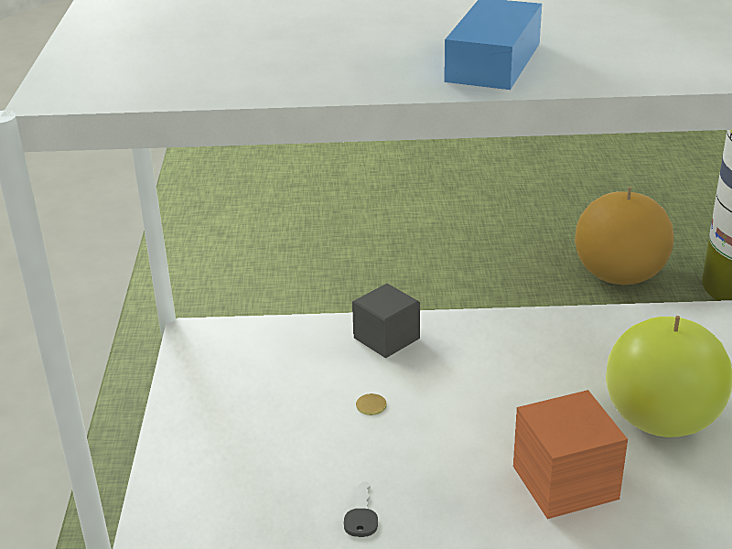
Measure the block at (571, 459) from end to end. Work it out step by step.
Physical span ≈ 6.6 cm
Edges: (556, 397), (584, 509)
Apparent span = √((584 - 556)² + (509 - 397)²) = 115 px
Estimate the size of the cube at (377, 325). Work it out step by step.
Physical span ≈ 5.5 cm
Edges: (354, 338), (419, 302)
Apparent span = √((419 - 354)² + (338 - 302)²) = 74 px
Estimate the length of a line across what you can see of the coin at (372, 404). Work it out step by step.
Physical span ≈ 2.0 cm
Edges: (356, 404), (386, 404)
Apparent span = 386 - 356 = 30 px
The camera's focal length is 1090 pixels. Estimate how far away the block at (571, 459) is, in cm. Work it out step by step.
Depth = focal length × physical span / apparent span = 1090 × 6.6 / 115 = 62.6 cm
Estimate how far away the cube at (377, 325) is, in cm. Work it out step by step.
Depth = focal length × physical span / apparent span = 1090 × 5.5 / 74 = 81.0 cm
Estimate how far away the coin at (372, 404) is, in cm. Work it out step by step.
Depth = focal length × physical span / apparent span = 1090 × 2.0 / 30 = 72.7 cm
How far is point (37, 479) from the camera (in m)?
1.718
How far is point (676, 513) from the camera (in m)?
0.627
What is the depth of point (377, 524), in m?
0.622
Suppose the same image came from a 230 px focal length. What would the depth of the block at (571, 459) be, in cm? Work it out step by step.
Depth = focal length × physical span / apparent span = 230 × 6.6 / 115 = 13.2 cm
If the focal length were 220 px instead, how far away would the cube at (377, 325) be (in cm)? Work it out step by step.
Depth = focal length × physical span / apparent span = 220 × 5.5 / 74 = 16.4 cm
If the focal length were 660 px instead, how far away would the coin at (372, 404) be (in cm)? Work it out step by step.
Depth = focal length × physical span / apparent span = 660 × 2.0 / 30 = 44.0 cm
